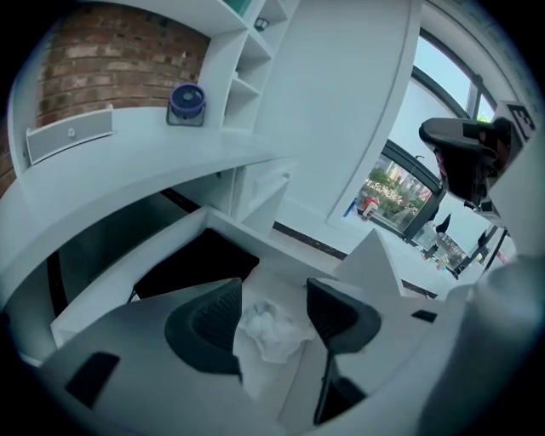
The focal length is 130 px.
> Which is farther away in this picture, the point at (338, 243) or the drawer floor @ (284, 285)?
point at (338, 243)
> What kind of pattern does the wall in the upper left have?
It has a pattern of reddish-brown bricks with visible mortar lines.
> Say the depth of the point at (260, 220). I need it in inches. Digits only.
39.4
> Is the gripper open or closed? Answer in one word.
Open
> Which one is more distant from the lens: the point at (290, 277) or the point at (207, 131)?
point at (207, 131)
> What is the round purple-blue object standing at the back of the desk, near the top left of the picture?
It looks like a small desk fan.
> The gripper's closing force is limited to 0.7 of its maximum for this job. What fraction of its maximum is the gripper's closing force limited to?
0.7 of its maximum
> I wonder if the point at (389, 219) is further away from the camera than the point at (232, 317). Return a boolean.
True
